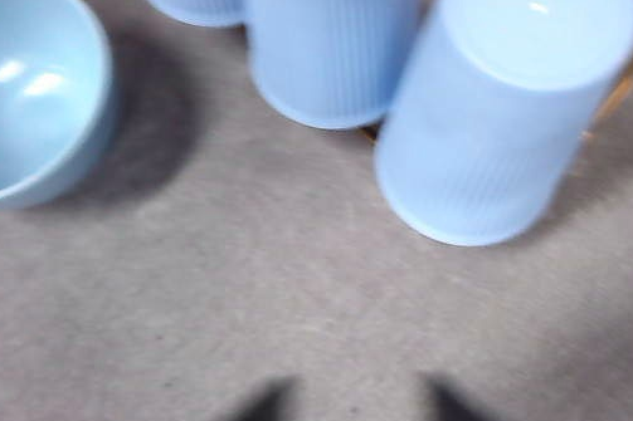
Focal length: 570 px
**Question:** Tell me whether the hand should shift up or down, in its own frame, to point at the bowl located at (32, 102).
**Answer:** up

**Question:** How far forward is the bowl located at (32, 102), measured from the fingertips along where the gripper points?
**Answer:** 22.4 centimetres

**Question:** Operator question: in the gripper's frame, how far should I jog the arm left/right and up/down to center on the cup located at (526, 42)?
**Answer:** 4.7 centimetres right; 7.1 centimetres up

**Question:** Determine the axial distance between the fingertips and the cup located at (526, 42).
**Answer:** 6.7 centimetres

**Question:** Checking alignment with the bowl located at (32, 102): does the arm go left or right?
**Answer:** left

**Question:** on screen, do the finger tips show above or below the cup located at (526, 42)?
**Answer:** below

